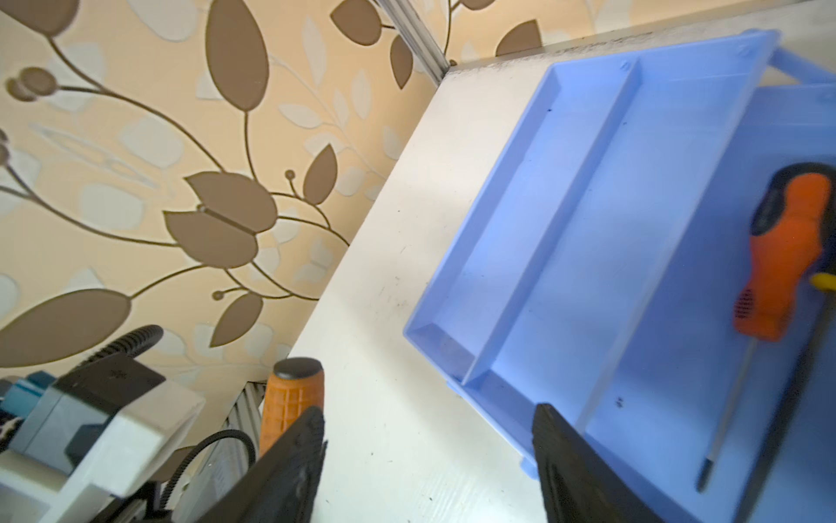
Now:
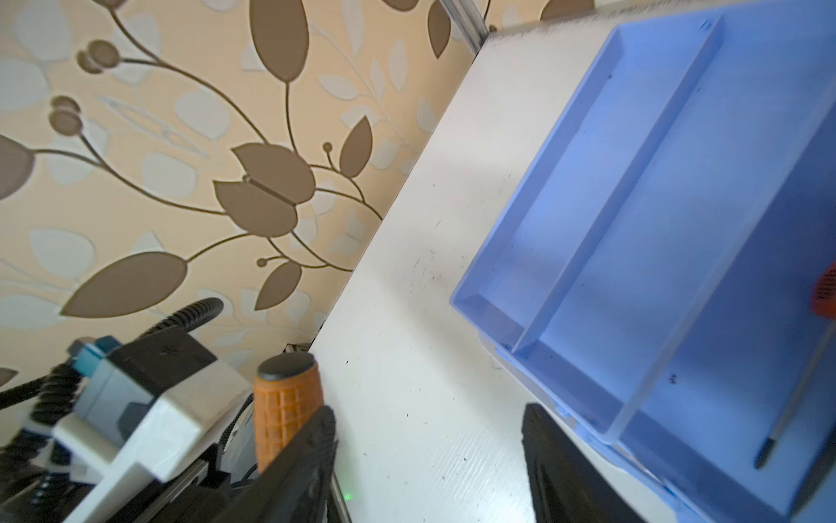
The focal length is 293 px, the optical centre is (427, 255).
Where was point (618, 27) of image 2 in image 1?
[552, 66]
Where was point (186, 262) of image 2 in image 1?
[129, 298]
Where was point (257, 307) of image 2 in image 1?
[213, 344]
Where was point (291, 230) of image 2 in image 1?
[251, 260]
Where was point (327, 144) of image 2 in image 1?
[289, 172]
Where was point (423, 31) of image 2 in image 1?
[386, 64]
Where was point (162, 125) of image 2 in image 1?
[104, 154]
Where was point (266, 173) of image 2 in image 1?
[223, 201]
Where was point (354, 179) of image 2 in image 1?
[319, 206]
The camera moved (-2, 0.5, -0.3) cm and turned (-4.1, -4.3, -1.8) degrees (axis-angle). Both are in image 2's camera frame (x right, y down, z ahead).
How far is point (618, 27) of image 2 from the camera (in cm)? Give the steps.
Same point in image 1: (552, 66)
Lens distortion: small, but non-square pixels can throw off triangulation
Depth by eye ≈ 21.1 cm
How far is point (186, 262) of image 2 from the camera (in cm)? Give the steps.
Same point in image 1: (129, 298)
Lens distortion: small
With the camera's turn undone = (129, 298) rotated by (4.1, 4.3, 1.8) degrees = (172, 266)
Shift in x = 172 - 186 = -14 px
Pixels from centre = 172 - 427 = -255 px
Depth = (focal length * move right - pixels from centre * move ahead) / shift = (293 * (-2) - (-255) * (-0.3)) / (-14) = (-586 - 76.5) / (-14) = -662.5 / (-14) = 47.3 cm
